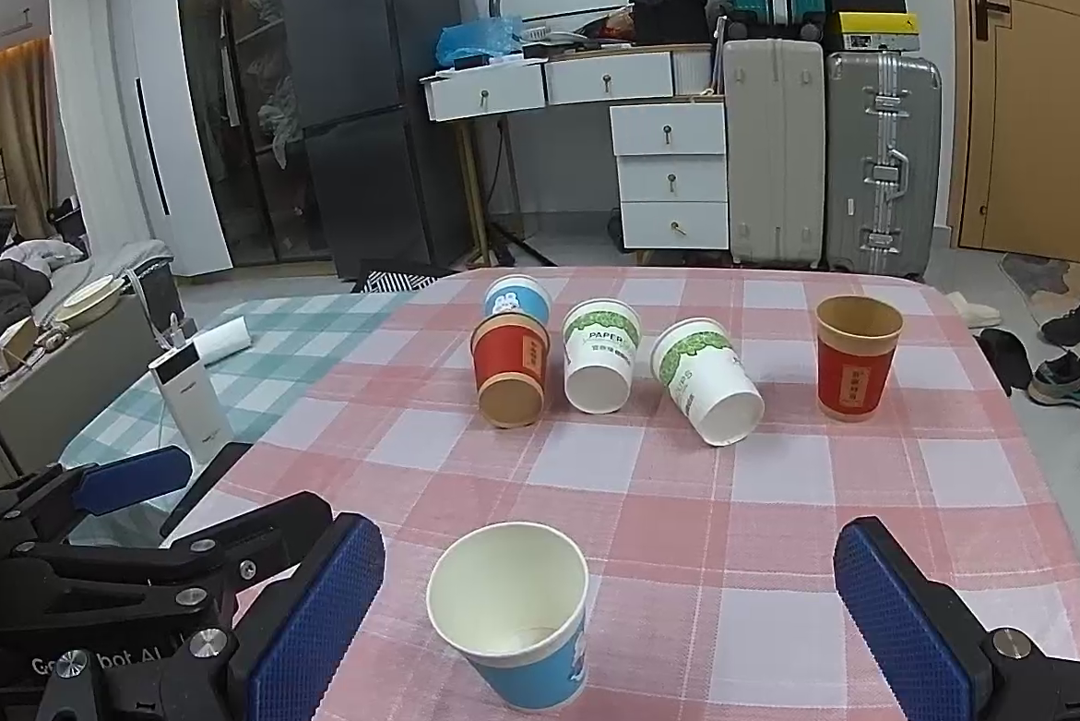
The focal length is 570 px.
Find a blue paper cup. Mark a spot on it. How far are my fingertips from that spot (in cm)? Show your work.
Where the fingertips would meet: at (610, 522), depth ≈ 12.9 cm
Blue paper cup: at (514, 294), depth ≈ 55.1 cm
Forward = object depth − fingertip depth = 55.1 − 12.9 = 42.2 cm
Right of the fingertips ≈ -9.1 cm
Down from the fingertips ≈ -10.7 cm
Straight-line distance = √(forward² + right² + down²) = √(42.2² + (-9.1)² + (-10.7)²) = 44.5 cm
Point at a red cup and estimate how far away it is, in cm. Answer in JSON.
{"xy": [841, 332], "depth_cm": 38.8}
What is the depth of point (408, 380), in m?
0.554
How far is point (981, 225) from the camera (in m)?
2.100
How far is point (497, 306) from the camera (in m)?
0.544
